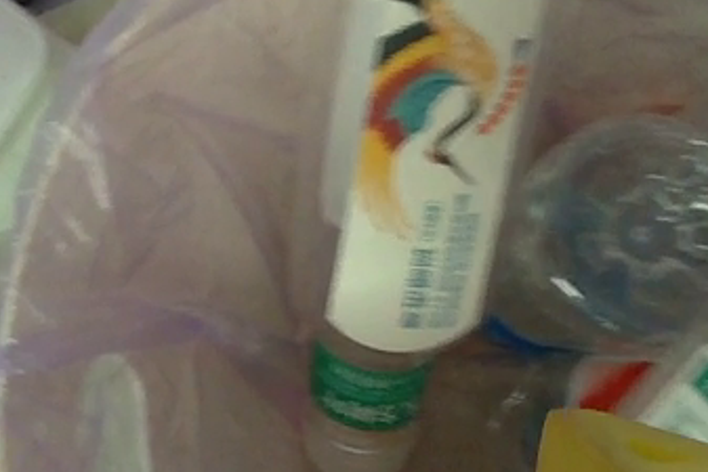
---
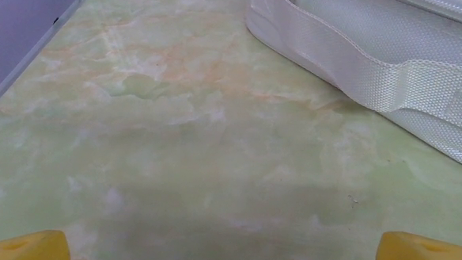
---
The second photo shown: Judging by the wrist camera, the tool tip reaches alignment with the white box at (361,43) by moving up.
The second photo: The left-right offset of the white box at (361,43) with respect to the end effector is 80 millimeters right.
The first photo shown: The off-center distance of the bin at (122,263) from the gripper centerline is 38 millimeters left.
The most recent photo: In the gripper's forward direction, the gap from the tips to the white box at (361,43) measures 115 millimeters.
